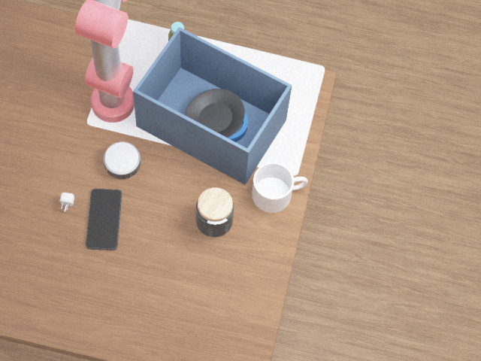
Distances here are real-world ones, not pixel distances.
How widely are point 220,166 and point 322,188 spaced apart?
0.749 meters

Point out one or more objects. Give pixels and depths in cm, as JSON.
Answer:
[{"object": "plug", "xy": [66, 200], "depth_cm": 253.1}, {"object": "jar", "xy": [214, 212], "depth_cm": 245.1}]

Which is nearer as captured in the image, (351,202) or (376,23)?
(351,202)

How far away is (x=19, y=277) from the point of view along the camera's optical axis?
8.122 ft

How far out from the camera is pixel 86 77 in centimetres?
252.2

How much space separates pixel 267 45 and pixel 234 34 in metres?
0.111

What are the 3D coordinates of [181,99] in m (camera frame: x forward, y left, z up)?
(2.680, 0.143, 0.195)

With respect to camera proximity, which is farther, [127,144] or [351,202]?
[351,202]

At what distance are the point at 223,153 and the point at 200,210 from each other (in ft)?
0.494

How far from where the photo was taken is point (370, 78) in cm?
343.5

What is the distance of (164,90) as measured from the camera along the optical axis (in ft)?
8.810

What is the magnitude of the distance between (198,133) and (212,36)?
1040 millimetres

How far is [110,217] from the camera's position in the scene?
253.7 centimetres

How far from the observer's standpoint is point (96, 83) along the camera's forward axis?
8.270ft

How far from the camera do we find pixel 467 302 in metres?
3.137

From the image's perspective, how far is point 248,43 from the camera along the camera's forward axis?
11.386 feet

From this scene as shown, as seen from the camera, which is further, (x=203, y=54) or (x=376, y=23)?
(x=376, y=23)

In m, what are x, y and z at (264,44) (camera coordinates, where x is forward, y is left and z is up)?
(3.472, -0.074, 0.425)
